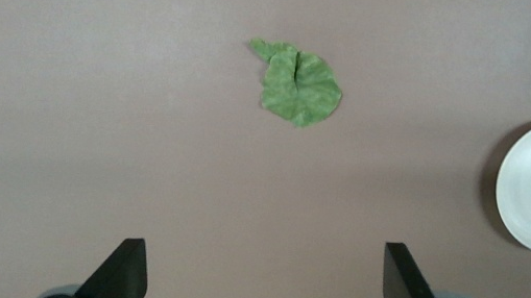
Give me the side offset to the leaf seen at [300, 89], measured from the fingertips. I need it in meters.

0.023 m to the right

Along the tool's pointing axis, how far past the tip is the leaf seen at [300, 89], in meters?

0.416 m

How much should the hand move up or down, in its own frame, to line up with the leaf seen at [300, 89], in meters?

0.055 m up

